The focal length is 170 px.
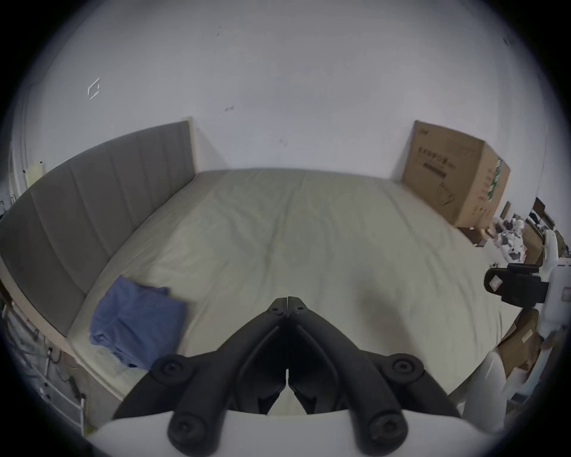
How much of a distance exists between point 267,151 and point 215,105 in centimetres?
44.8

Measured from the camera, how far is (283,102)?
2.644ft

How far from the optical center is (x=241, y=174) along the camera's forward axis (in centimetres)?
91.4

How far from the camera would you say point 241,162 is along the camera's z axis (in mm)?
1018

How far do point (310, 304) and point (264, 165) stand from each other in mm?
932

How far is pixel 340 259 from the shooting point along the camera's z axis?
0.426m

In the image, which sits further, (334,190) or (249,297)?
(334,190)

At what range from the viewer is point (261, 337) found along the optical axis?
0.225ft

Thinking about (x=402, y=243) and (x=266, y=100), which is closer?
(x=402, y=243)

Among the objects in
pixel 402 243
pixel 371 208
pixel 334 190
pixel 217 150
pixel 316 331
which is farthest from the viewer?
pixel 217 150

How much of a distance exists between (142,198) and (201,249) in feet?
1.312

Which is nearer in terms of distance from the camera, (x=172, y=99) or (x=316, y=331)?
(x=316, y=331)

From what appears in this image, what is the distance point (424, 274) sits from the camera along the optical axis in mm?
379

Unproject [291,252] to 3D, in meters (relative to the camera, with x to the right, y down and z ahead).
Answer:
(0.015, 0.060, 0.439)

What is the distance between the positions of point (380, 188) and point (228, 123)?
1.003 m

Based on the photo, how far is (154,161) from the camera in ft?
1.823

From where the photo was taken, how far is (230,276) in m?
0.365

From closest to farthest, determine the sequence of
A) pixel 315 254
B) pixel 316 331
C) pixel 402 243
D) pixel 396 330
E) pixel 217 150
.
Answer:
pixel 316 331 < pixel 396 330 < pixel 315 254 < pixel 402 243 < pixel 217 150

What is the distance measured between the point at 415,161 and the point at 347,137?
1.770ft

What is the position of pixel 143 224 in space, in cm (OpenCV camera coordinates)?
(-54.8, -1.7, 50.1)

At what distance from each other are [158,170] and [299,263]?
0.726 m

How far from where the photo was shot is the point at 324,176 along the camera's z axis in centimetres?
96.2

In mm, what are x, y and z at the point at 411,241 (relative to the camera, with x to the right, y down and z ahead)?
(451, 44, 501)
